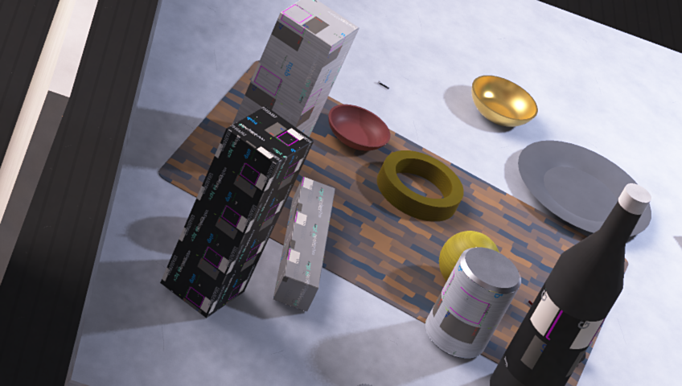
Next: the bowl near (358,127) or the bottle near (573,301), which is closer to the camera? The bottle.
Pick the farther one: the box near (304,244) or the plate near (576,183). I think the plate.
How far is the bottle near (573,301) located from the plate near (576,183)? Somewhere around 0.52 metres.
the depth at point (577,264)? The camera is 2.17 metres from point (577,264).
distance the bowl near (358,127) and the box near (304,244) approx 0.33 metres
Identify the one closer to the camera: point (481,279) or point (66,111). Point (481,279) is the nearer one.
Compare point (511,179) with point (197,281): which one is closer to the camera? Point (197,281) is closer.
